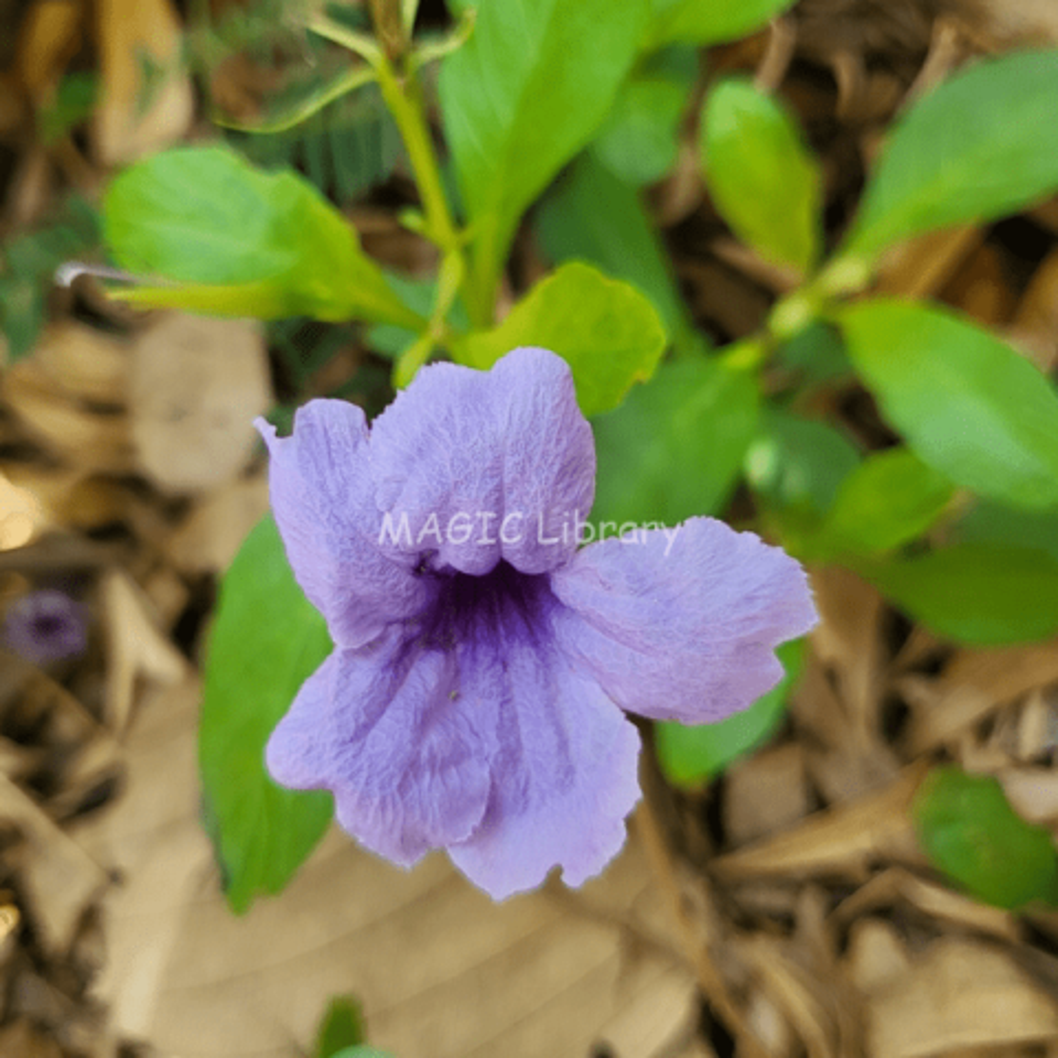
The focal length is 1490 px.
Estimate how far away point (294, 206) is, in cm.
14.0
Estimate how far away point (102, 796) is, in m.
0.20
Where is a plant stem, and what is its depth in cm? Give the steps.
Location: (419, 150)
Edges: (384, 56), (450, 252)
Apparent size = sqrt((450 - 384)^2 + (252 - 56)^2) = 207 px
Actual size: about 1.9 cm
Distance = focal length * actual size / apparent size = 1490 * 1.9 / 207 = 13.7 cm
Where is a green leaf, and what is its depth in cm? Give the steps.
Location: (247, 719)
Edges: (243, 909), (270, 516)
Apparent size = sqrt((270 - 243)^2 + (909 - 516)^2) = 394 px
Actual size: about 3.8 cm
Distance = focal length * actual size / apparent size = 1490 * 3.8 / 394 = 14.4 cm
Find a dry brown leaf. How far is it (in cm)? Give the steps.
Location: (836, 838)
Edges: (721, 878), (909, 812)
Apparent size = sqrt((909 - 721)^2 + (878 - 812)^2) = 199 px
Actual size: about 2.4 cm
Distance = focal length * actual size / apparent size = 1490 * 2.4 / 199 = 18.0 cm
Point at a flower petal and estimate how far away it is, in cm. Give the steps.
Location: (682, 618)
Edges: (556, 620), (814, 616)
Apparent size = sqrt((814 - 556)^2 + (620 - 616)^2) = 258 px
Actual size: about 2.1 cm
Distance = focal length * actual size / apparent size = 1490 * 2.1 / 258 = 12.1 cm
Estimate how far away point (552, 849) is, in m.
0.12
